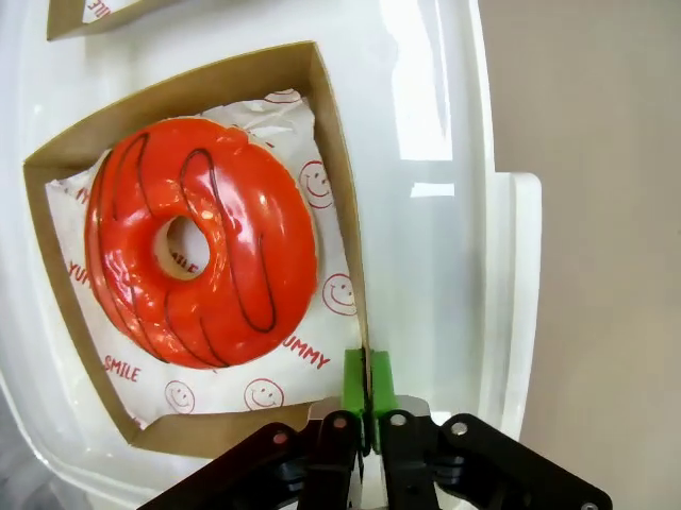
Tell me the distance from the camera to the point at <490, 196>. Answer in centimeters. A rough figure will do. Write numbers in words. twelve centimetres
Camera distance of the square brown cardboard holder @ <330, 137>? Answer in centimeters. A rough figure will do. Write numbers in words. thirteen centimetres
